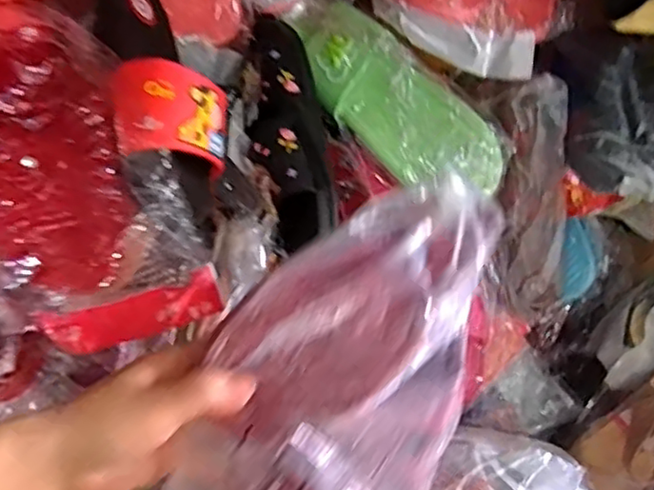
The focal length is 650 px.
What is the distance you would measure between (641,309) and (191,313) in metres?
0.542

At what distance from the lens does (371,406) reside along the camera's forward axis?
365 millimetres

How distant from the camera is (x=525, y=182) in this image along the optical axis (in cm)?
67.8

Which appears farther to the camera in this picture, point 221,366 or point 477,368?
point 477,368

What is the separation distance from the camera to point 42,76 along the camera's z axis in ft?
1.421

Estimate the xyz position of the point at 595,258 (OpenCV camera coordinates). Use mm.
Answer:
(301, 16, 751)

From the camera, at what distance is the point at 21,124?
1.380 ft

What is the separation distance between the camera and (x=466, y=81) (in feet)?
2.332

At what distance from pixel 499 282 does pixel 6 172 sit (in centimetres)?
48.9

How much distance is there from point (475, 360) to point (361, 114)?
0.293m

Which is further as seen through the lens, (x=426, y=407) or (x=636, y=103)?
(x=636, y=103)

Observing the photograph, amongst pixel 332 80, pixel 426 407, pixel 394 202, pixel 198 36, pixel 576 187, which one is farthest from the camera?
pixel 576 187

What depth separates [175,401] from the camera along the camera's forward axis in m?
0.330

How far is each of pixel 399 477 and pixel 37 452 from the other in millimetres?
197

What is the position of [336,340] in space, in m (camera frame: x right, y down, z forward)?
(0.005, 0.054, 0.364)

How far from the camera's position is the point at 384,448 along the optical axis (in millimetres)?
366

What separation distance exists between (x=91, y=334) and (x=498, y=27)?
1.524 feet

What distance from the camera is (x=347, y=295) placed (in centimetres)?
36.9

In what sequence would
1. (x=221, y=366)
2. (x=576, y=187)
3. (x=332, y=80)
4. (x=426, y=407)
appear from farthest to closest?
(x=576, y=187)
(x=332, y=80)
(x=426, y=407)
(x=221, y=366)

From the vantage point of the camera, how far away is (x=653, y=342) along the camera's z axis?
72.5 centimetres

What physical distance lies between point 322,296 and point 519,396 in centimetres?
47.1

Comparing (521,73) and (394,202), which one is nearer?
(394,202)

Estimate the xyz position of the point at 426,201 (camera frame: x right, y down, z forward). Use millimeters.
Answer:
(65, -28, 427)
